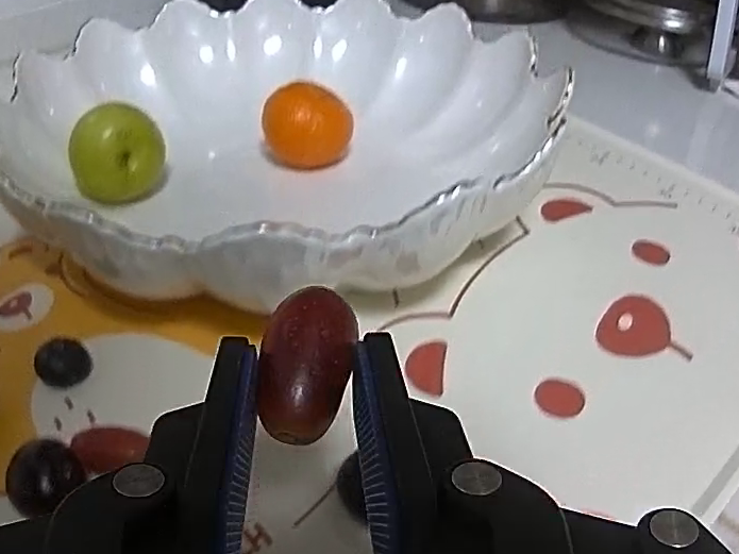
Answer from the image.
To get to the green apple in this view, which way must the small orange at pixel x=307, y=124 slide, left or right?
Left.
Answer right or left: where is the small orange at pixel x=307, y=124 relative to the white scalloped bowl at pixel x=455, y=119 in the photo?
Left.
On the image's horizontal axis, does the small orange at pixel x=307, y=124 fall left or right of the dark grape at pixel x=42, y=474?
Right.
